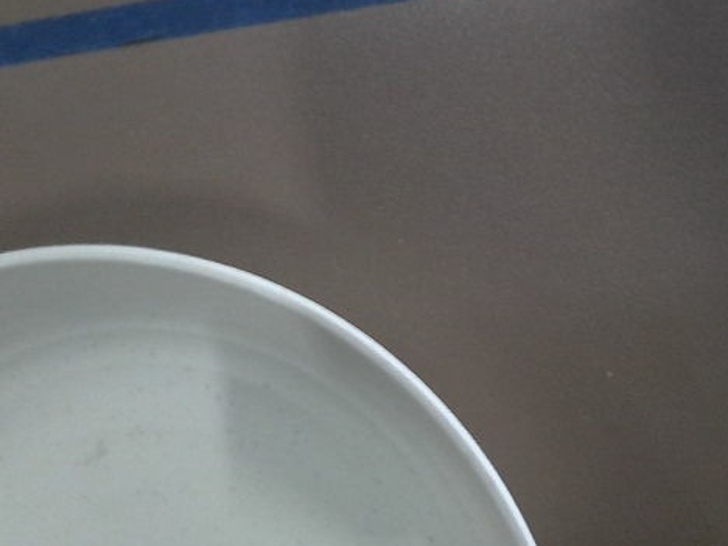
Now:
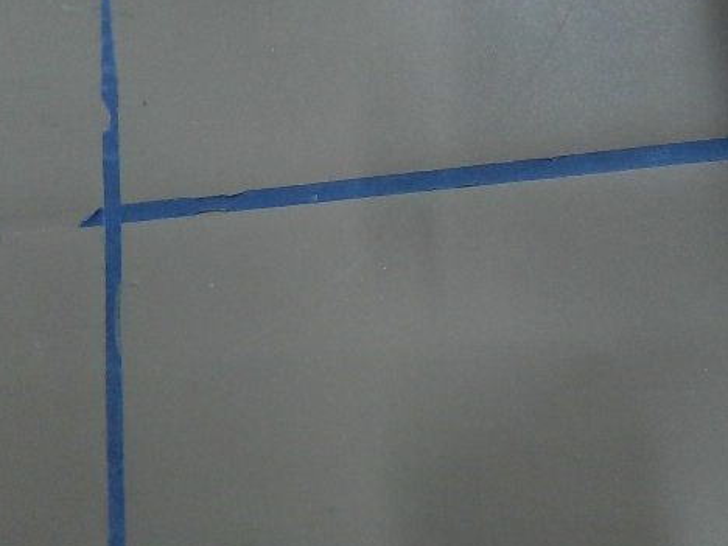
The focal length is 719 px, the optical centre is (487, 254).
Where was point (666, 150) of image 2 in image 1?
out of view
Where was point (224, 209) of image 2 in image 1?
out of view
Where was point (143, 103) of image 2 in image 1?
out of view
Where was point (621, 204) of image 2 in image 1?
[438, 64]
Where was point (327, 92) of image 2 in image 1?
out of view
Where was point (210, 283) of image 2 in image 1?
out of view
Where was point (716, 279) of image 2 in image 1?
[623, 200]
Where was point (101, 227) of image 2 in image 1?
out of view
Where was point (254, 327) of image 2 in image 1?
out of view
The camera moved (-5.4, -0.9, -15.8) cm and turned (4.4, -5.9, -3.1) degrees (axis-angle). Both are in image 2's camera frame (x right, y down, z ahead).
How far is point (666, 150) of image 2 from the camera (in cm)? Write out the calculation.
Match in image 1: out of view, so can't triangulate
Depth: about 33.0 cm
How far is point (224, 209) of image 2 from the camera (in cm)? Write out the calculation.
Match in image 1: out of view, so can't triangulate
Depth: about 36.7 cm
